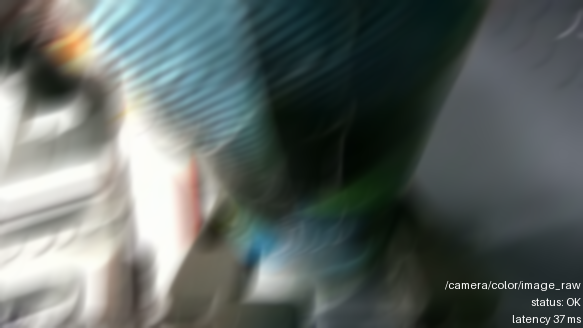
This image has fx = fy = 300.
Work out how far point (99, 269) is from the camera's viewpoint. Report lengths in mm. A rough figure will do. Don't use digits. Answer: Three hundred fourteen millimetres.
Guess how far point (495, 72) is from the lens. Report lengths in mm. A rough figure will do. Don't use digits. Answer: Two hundred seventy-six millimetres.
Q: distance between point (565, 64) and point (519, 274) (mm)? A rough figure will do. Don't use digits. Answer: One hundred sixty-five millimetres.
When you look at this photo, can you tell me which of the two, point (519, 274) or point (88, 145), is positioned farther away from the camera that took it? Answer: Point (88, 145).
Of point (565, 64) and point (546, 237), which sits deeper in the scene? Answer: Point (565, 64).
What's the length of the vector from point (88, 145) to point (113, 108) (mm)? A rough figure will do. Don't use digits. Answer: Eighty-three millimetres.
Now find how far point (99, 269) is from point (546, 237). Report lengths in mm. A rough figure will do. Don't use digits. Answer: Three hundred ninety-four millimetres.
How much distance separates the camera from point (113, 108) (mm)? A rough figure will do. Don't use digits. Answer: Four hundred sixty-nine millimetres.
